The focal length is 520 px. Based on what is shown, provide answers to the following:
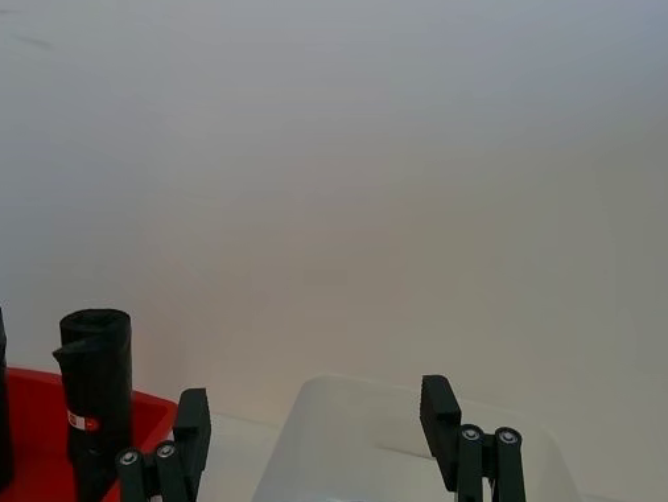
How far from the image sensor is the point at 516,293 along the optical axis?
460 mm

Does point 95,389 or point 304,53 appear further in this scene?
point 304,53

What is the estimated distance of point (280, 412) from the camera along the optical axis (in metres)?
0.534

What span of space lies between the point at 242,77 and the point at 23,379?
326 mm

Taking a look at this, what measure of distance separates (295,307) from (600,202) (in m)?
0.276

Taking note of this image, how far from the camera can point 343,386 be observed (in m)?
0.421

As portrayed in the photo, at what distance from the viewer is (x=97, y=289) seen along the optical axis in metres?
0.523

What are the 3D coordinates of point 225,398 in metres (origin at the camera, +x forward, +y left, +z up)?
(0.540, 0.114, -0.153)

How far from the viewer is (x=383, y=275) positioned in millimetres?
473

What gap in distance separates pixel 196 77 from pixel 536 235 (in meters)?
0.320

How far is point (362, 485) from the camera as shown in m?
0.438

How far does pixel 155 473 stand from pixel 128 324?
240mm

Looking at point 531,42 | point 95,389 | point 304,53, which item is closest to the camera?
point 95,389

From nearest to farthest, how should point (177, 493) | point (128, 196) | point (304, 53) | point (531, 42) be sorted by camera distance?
point (177, 493), point (531, 42), point (304, 53), point (128, 196)

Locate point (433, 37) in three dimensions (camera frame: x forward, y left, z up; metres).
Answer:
(0.407, -0.078, 0.168)

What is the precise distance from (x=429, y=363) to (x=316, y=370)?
0.109 metres

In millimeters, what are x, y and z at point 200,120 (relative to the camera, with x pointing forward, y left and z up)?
(454, 119, 116)

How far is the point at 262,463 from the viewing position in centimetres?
47.9

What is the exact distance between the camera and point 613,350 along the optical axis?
46.3 cm

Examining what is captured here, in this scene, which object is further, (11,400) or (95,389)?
(11,400)

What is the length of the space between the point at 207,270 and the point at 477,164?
26.4 centimetres

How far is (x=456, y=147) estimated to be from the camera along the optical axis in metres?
0.430

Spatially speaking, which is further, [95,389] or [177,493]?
[95,389]
